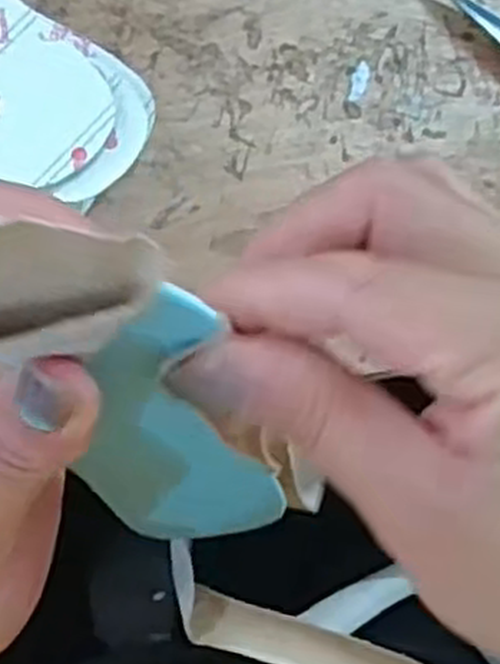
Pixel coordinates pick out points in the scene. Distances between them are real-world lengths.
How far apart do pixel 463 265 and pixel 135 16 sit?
0.25 metres

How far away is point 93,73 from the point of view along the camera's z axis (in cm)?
30.9

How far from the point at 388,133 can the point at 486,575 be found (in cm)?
23.3

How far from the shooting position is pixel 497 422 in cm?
17.7

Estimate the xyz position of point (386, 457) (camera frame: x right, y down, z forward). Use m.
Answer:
(0.027, 0.025, 0.188)

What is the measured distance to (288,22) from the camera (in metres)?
0.40

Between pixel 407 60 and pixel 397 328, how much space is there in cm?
24.3

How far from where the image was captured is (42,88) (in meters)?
0.30

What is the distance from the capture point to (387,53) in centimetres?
39.5

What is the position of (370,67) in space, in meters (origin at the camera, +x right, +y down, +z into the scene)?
(0.049, -0.109, 0.392)

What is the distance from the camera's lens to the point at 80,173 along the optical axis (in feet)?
0.99

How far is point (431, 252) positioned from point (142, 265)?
73 mm

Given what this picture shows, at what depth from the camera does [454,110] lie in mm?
389

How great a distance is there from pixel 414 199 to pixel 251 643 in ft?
0.88

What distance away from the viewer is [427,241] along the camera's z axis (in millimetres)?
197

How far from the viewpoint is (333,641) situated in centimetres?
41.0

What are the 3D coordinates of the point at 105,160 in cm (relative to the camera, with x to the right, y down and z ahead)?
(-4.8, -5.7, 30.5)
